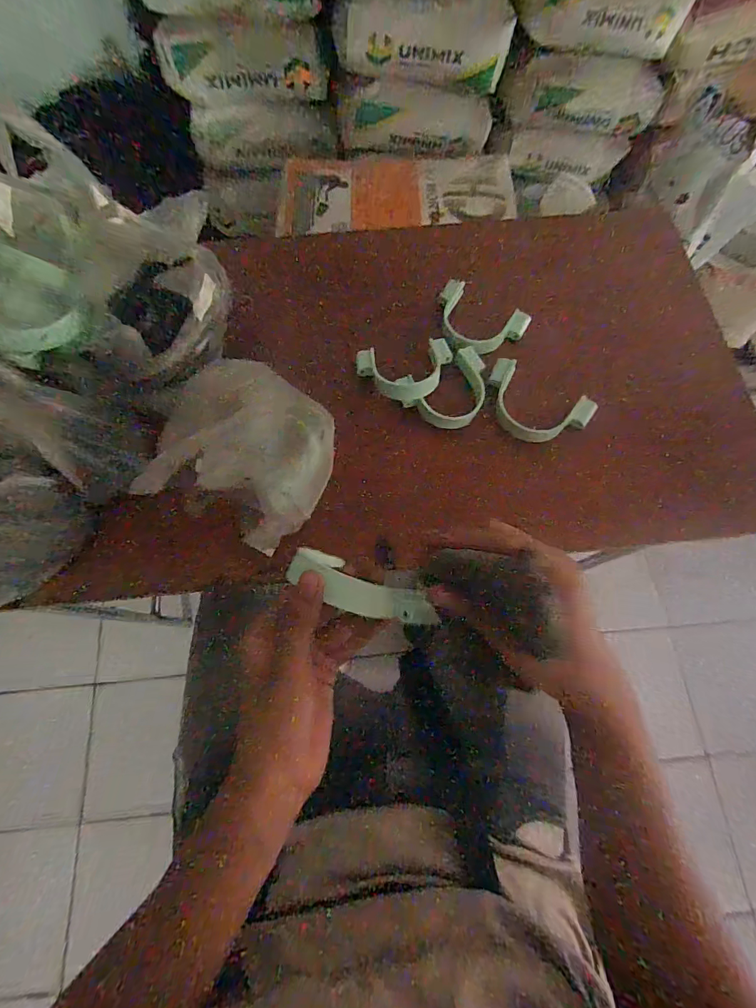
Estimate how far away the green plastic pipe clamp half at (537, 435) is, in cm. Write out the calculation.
Endpoints: (489, 375), (587, 426)
Actual size: about 12.8 cm
Size in pixels = sqrt((587 - 489)^2 + (426 - 375)^2) = 110 px
Focal length: about 420 px
Distance from the camera = focal length * actual size / size in pixels = 420 * 12.8 / 110 = 48.9 cm
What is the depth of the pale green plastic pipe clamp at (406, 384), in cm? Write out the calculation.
Endpoints: (356, 372), (452, 357)
Actual size: about 11.5 cm
Size in pixels = sqrt((452 - 356)^2 + (372 - 357)^2) = 97 px
Distance from the camera = focal length * actual size / size in pixels = 420 * 11.5 / 97 = 49.8 cm
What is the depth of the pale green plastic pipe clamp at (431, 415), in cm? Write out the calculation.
Endpoints: (484, 362), (430, 425)
Actual size: about 9.7 cm
Size in pixels = sqrt((484 - 430)^2 + (425 - 362)^2) = 83 px
Distance from the camera = focal length * actual size / size in pixels = 420 * 9.7 / 83 = 49.1 cm
